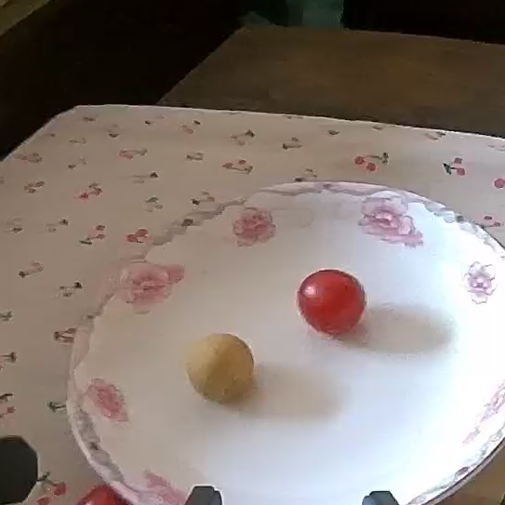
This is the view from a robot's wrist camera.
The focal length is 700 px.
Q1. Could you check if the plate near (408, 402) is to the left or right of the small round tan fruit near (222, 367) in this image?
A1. Right.

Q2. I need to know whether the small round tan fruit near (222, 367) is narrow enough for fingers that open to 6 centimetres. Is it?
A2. Yep.

